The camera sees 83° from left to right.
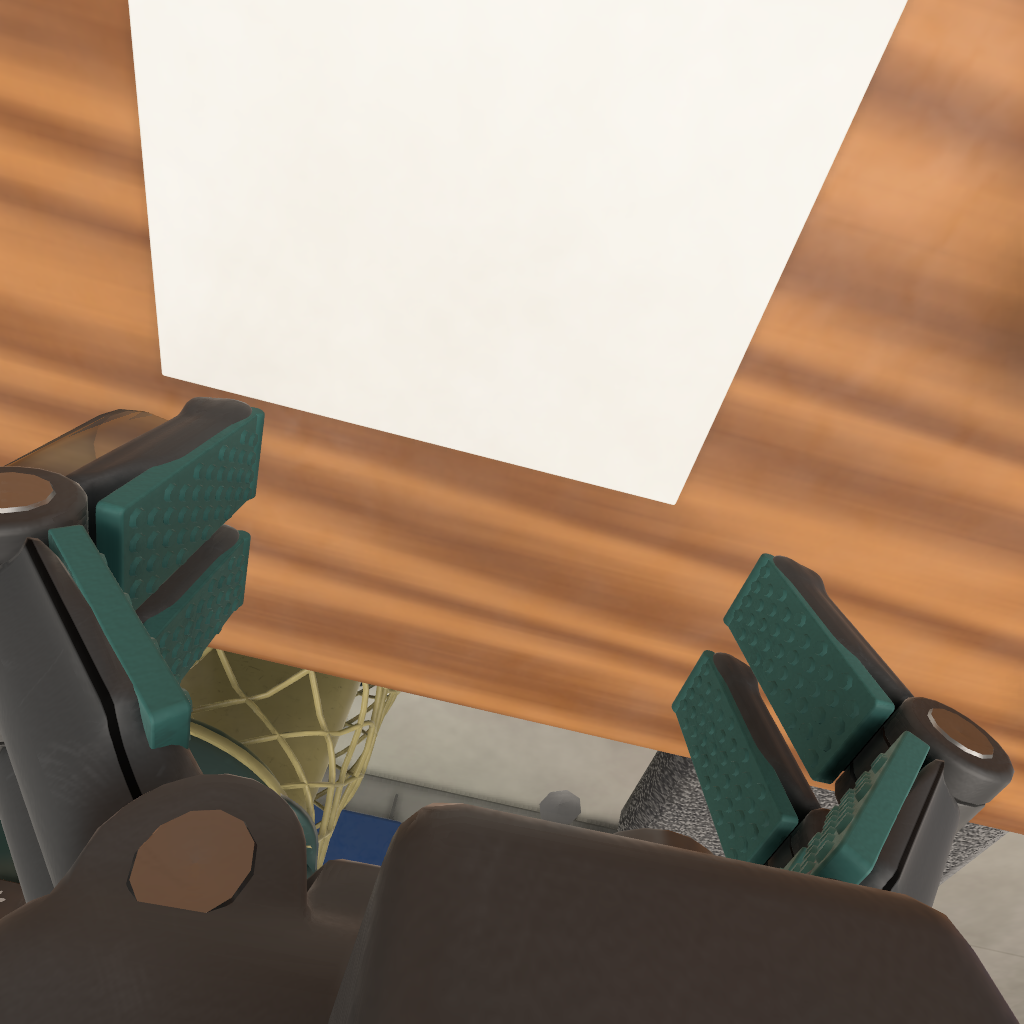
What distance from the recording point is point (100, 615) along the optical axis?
0.198 ft

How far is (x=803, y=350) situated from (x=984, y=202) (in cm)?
8.2

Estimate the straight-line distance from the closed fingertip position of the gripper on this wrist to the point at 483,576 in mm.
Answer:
218

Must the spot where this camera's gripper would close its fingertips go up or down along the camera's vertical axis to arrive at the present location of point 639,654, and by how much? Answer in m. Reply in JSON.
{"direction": "down", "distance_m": 0.078}

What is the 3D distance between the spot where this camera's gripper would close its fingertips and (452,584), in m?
0.226

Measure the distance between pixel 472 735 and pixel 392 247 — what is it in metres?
1.515

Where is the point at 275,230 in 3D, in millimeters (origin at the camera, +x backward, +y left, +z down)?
(-256, 106, -126)

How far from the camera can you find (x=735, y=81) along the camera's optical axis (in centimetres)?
21.6

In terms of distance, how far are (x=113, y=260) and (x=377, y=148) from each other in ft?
0.464

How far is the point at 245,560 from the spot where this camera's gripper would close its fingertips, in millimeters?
57

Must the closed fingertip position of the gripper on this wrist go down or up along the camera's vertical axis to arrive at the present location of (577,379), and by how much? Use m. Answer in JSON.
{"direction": "up", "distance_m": 0.080}

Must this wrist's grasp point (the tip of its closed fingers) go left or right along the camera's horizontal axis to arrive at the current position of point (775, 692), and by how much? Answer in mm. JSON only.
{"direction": "right", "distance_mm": 57}

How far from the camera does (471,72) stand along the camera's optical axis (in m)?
0.221

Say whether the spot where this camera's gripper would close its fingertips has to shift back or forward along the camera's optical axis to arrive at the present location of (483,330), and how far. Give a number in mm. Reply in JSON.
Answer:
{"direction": "forward", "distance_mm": 136}

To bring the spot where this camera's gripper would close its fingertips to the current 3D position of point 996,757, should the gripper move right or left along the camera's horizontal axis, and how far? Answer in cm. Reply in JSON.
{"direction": "right", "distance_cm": 7.7}

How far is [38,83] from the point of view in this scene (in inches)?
9.34

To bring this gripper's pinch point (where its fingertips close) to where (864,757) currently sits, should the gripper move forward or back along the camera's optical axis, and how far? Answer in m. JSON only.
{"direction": "back", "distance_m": 0.039}

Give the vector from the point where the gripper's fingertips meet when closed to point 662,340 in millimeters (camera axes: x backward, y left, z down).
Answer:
(-132, -74, -95)

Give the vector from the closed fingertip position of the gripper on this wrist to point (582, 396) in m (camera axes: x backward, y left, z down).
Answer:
(-0.149, -0.039, -0.073)

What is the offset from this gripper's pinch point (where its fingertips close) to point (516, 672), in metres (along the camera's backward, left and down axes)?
(-0.257, -0.007, 0.095)
